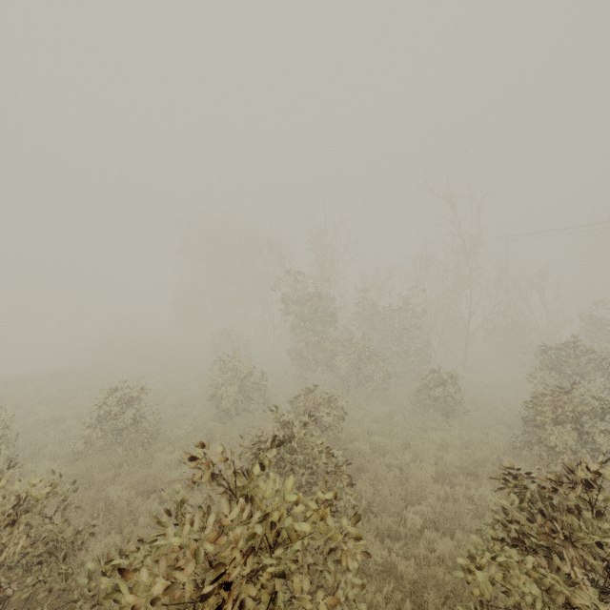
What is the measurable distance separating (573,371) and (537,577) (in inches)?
431

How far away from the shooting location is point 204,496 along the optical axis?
21.9 feet

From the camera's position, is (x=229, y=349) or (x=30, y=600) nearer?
(x=30, y=600)

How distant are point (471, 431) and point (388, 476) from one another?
5.00 metres

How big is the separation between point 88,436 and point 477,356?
27688 millimetres

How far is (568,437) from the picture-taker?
7473 millimetres

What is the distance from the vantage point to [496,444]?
10.2m

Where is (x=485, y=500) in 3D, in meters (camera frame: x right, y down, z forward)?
(4.12, 4.47, 6.96)

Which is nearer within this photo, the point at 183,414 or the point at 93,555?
the point at 93,555

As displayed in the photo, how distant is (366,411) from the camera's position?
12906 millimetres

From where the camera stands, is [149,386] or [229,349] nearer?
[149,386]

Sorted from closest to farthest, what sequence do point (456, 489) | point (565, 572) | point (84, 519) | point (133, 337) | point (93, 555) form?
point (565, 572), point (93, 555), point (84, 519), point (456, 489), point (133, 337)

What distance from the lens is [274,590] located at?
266 centimetres

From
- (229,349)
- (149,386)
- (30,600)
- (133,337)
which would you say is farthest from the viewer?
(133,337)

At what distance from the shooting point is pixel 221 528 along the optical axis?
3260 millimetres

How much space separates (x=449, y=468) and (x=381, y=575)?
147 inches

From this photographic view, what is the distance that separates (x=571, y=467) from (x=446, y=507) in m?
3.62

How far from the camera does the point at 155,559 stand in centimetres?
306

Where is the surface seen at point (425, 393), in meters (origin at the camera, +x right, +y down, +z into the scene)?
(5.02, 3.67, 12.71)

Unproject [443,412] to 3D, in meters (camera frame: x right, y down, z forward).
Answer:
(5.68, 4.39, 12.49)
